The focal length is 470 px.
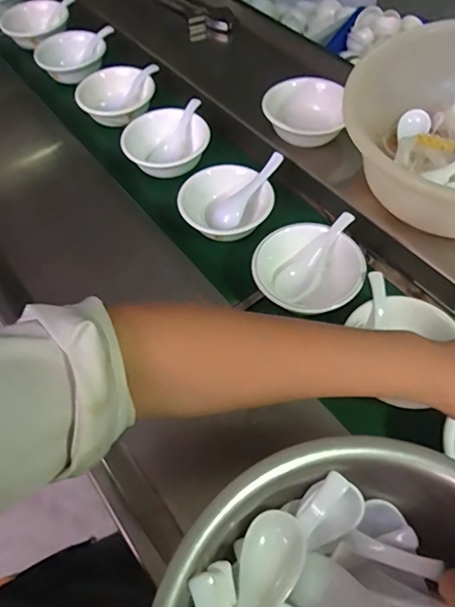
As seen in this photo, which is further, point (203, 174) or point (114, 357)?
point (203, 174)

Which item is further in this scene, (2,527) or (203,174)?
(2,527)

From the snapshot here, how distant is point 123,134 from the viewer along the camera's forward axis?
63.0cm

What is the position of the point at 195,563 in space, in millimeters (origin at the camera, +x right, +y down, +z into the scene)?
(-18, 145, 261)

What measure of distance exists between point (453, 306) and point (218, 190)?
0.983 ft

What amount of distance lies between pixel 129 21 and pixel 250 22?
27.4 centimetres

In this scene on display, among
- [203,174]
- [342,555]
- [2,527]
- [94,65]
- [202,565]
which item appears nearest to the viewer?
[202,565]

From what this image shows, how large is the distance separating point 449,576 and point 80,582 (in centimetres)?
31.0

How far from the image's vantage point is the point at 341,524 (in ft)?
0.996

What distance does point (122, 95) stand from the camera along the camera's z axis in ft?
2.319

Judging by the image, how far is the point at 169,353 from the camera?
0.882 ft

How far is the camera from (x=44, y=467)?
230 millimetres

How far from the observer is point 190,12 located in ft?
2.625

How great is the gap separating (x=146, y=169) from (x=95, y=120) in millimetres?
140

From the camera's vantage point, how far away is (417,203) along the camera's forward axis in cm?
50.3

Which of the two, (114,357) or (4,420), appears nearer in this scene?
(4,420)

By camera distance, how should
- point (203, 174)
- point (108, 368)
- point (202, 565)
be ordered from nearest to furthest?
point (108, 368)
point (202, 565)
point (203, 174)

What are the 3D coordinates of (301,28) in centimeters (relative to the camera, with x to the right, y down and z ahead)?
(28.6, -106.0, 181.1)

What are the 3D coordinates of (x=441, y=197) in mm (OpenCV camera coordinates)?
(220, -109, 482)

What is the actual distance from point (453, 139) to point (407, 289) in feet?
0.653

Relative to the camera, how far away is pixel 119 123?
67.4 centimetres

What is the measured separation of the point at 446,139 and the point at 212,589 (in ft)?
1.768

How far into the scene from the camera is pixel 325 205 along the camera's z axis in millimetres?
594
